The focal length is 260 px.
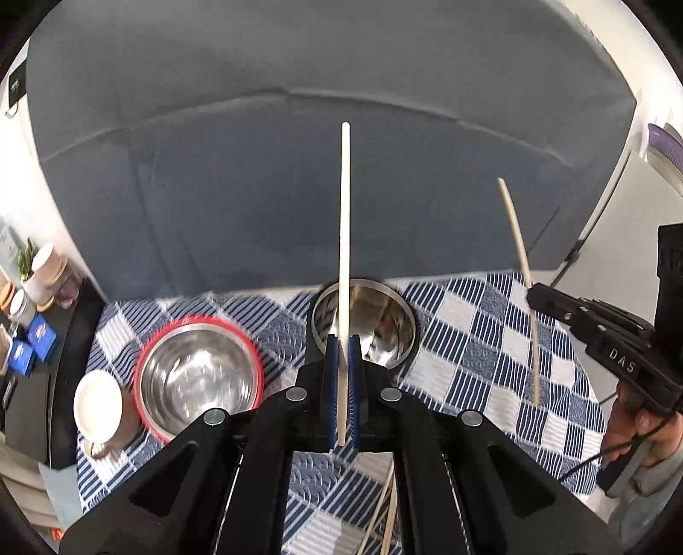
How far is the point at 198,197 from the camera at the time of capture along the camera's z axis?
0.283 metres

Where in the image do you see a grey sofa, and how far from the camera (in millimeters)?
[299,170], 291 millimeters

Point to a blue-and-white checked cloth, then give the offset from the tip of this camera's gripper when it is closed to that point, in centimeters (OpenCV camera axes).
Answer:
(483,337), offset (26.9, 7.6, 30.3)

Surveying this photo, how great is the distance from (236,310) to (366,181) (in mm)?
286

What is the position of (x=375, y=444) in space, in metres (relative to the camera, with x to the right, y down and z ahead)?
(0.010, 0.048, 0.065)

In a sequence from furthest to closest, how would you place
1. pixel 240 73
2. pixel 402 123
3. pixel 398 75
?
pixel 402 123, pixel 398 75, pixel 240 73

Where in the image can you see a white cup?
(98, 405)

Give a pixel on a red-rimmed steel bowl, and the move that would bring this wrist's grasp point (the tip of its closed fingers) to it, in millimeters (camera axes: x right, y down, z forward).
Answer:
(199, 375), offset (-195, 100, 178)

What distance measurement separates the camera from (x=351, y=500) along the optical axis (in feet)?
0.785

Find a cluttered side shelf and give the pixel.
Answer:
(26, 324)

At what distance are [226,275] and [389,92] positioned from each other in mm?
348

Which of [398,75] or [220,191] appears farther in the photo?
[220,191]

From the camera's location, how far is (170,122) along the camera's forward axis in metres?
0.204

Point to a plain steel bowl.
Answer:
(376, 320)

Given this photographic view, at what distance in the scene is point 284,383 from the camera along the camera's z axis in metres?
0.342

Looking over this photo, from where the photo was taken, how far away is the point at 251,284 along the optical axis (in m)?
0.422

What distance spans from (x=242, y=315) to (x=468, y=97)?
18.08 inches

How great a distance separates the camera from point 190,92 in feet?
0.614

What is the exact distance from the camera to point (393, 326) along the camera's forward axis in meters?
0.265

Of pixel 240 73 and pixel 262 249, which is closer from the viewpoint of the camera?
pixel 240 73

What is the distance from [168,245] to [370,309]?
298 mm

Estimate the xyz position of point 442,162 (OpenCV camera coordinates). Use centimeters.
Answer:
(14.0, -15.8, 31.3)

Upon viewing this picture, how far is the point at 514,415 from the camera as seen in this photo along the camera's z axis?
32.7 cm
